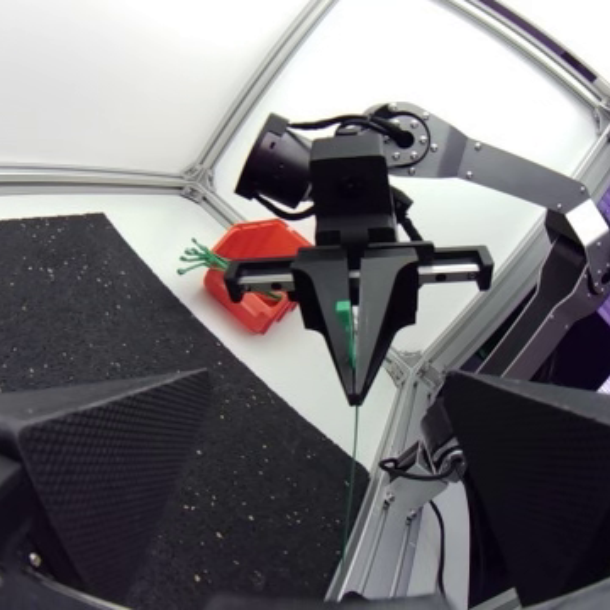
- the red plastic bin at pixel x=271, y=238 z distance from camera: 777 millimeters.
